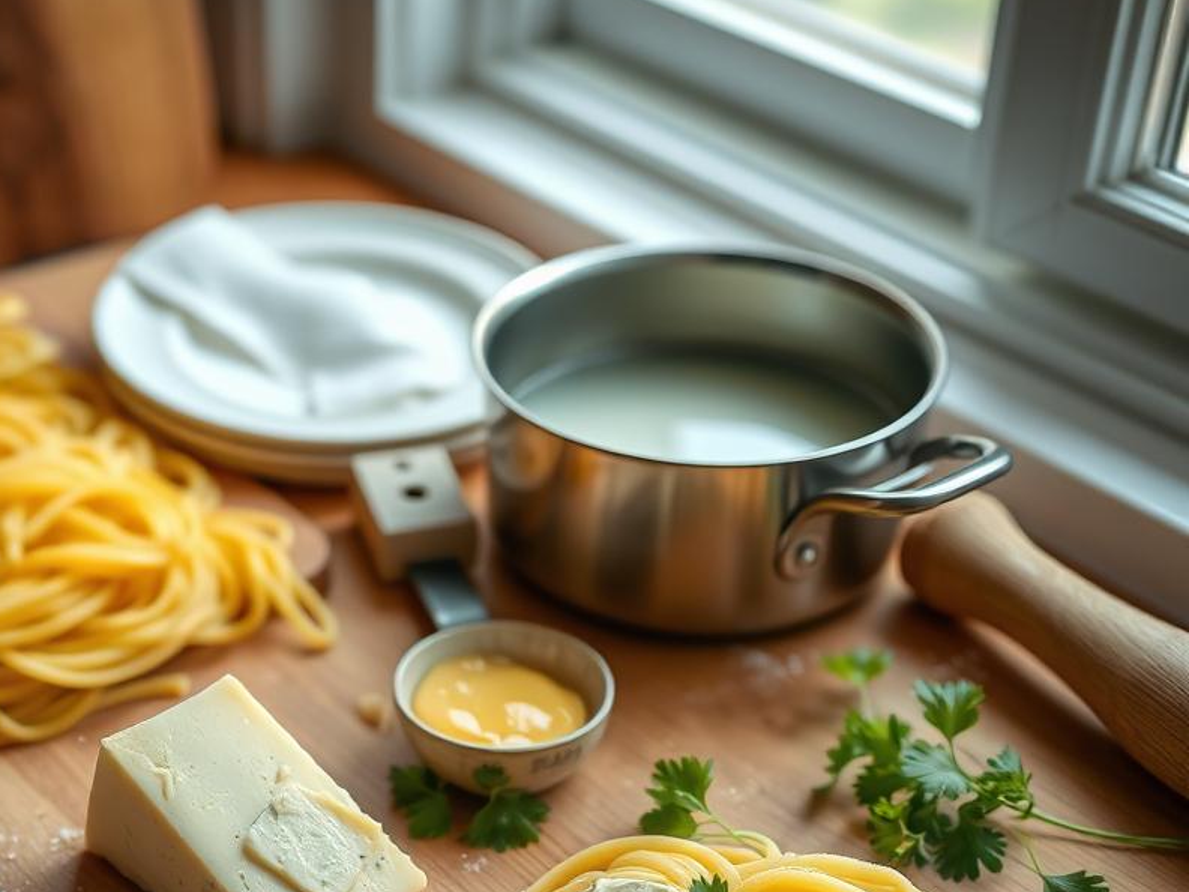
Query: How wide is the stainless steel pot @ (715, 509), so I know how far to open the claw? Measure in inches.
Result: 6.3 inches.
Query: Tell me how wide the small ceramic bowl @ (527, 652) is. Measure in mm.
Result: 64 millimetres.
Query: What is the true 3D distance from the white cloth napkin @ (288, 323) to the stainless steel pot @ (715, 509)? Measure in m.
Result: 0.216 metres.
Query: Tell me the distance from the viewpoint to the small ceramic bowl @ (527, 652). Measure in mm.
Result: 852 millimetres.
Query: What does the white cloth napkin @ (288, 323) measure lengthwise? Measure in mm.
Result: 123 millimetres.
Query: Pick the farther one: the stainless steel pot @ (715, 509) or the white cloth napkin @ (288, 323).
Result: The white cloth napkin.
